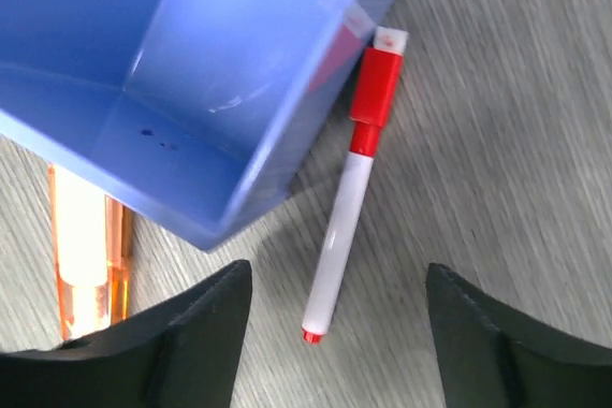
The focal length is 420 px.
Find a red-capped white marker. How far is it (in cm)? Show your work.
Location: (382, 59)
Edge pixels: (317, 343), (389, 29)
Span in pixels = sqrt((389 - 317)**2 + (343 - 29)**2) = 322 px
Actual span ~ 11.1 cm
Distance = focal length * actual span / span in pixels = 420 * 11.1 / 322 = 14.5 cm
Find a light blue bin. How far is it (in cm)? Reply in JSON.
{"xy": [179, 83], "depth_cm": 15.0}
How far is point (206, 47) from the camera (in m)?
0.15
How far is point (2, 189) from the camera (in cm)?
16.6
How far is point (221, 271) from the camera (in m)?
0.13
